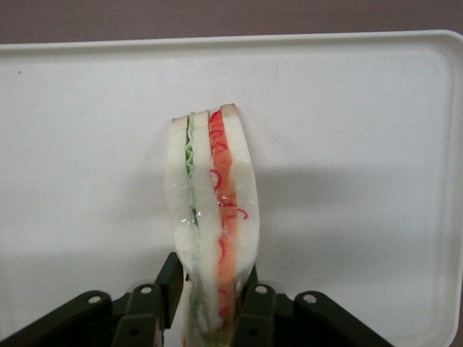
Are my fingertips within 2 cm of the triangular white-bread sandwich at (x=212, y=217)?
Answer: No
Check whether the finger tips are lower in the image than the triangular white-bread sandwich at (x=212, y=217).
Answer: Yes
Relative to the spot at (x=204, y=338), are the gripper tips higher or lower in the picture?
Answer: Higher
